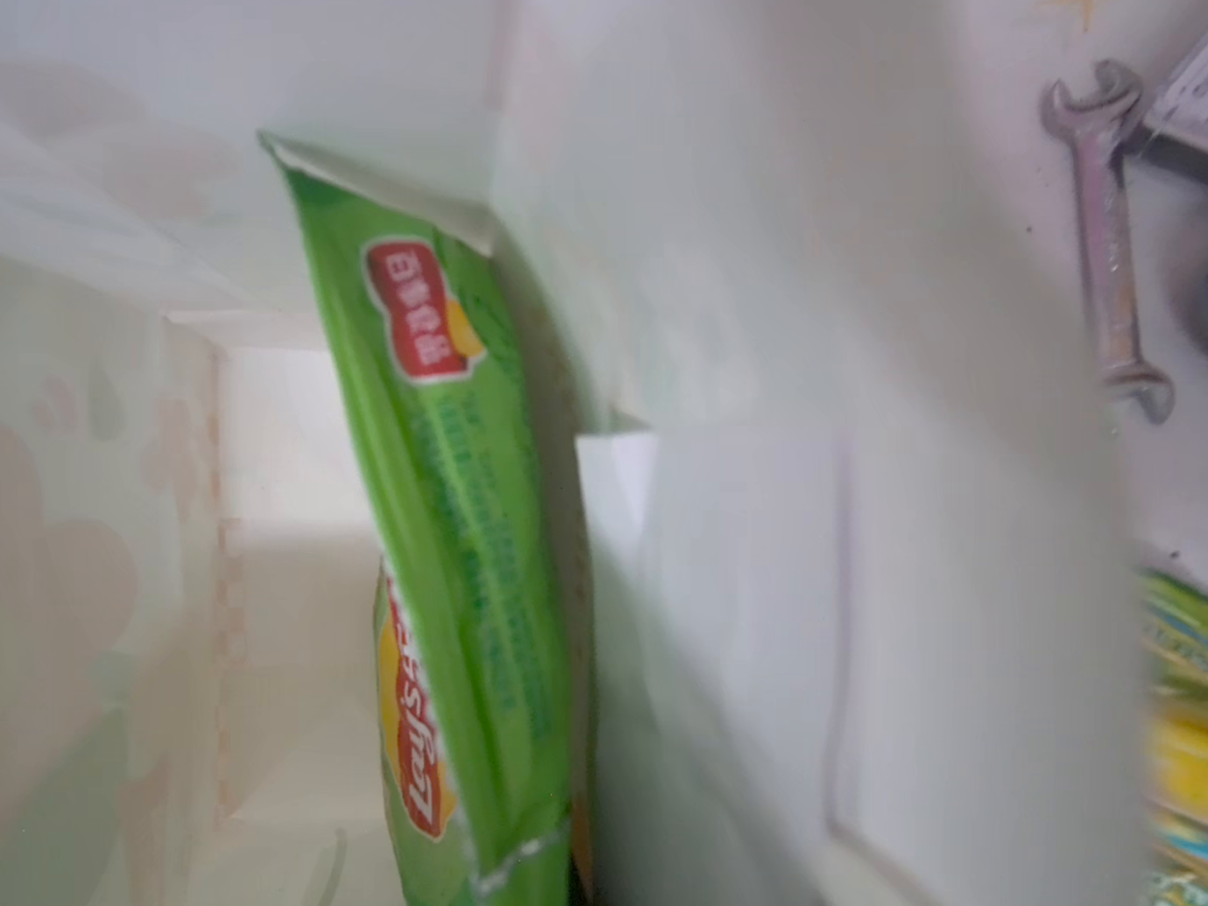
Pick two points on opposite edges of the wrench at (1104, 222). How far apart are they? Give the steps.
Actual size ~ 12.4 cm
Endpoints: (1091, 95), (1123, 397)
Apparent size = sqrt((1123 - 1091)**2 + (397 - 95)**2) = 304 px
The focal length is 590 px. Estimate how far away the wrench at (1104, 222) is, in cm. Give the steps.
Distance from the camera = focal length * actual size / apparent size = 590 * 12.4 / 304 = 24.1 cm
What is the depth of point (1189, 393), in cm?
22.1
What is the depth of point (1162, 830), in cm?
17.5
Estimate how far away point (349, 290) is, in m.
0.075
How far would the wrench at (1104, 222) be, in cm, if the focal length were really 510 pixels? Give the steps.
Distance from the camera = focal length * actual size / apparent size = 510 * 12.4 / 304 = 20.8 cm
